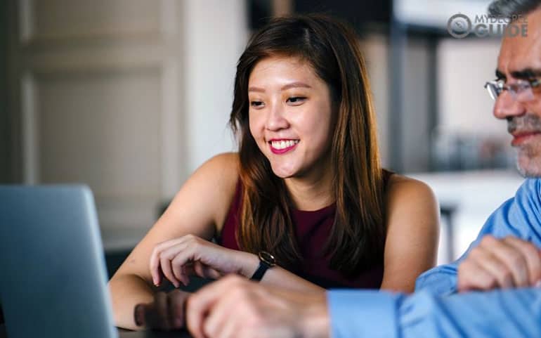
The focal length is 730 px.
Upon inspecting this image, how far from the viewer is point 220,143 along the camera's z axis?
11.0 ft

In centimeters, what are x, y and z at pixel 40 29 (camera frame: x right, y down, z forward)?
(-116, -70, 364)

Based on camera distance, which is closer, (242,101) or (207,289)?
(207,289)

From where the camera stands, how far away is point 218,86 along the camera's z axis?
11.0ft

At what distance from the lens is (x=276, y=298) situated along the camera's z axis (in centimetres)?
73

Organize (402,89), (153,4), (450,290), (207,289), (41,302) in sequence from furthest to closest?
(402,89), (153,4), (450,290), (41,302), (207,289)

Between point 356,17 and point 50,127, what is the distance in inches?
93.7

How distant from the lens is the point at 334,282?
1649 mm

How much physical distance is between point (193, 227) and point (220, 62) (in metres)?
1.69

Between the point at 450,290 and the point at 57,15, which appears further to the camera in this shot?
the point at 57,15

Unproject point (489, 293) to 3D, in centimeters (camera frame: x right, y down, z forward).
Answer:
(24, 14, 79)

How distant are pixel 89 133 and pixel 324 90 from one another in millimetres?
2148

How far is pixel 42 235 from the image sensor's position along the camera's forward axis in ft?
2.81

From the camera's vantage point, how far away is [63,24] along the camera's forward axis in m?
3.60

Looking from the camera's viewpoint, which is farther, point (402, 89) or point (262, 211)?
point (402, 89)

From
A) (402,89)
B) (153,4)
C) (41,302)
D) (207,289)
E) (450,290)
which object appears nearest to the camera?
(207,289)

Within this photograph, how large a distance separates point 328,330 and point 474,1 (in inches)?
287

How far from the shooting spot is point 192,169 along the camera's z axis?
3293mm

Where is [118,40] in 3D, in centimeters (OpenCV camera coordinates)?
(-72, -61, 345)

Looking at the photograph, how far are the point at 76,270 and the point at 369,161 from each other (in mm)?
1055

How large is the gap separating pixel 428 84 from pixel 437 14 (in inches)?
32.1

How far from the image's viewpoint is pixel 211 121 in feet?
10.9

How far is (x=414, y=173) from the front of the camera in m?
7.14
